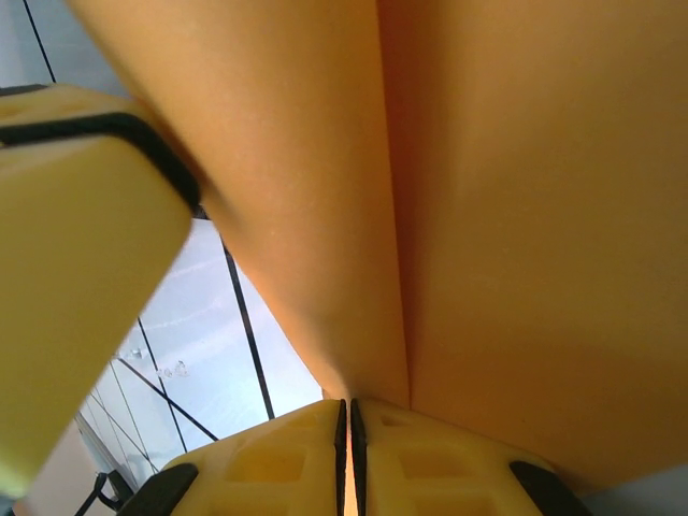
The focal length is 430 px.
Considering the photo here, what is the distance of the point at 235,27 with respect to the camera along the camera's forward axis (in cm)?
4.5

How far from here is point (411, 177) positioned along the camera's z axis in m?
0.060

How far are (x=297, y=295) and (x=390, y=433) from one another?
28mm

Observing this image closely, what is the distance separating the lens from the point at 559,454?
62 millimetres

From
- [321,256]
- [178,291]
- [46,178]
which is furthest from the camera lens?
[178,291]

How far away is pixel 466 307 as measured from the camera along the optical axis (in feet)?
0.209

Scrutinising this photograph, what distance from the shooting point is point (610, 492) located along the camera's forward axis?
58 mm

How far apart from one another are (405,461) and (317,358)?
0.086 feet

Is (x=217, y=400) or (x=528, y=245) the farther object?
(x=217, y=400)

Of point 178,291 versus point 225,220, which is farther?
point 178,291

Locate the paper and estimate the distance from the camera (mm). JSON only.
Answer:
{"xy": [495, 204], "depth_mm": 54}

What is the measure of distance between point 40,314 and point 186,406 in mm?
162

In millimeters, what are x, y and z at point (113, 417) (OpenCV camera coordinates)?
(-201, 135, 368)

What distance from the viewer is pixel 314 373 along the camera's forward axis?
94 mm

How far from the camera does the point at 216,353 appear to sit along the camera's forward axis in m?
0.141

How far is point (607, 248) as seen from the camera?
0.047 meters

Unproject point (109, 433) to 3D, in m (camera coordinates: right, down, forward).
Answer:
(-0.236, 0.173, 0.424)

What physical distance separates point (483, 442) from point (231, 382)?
0.308ft
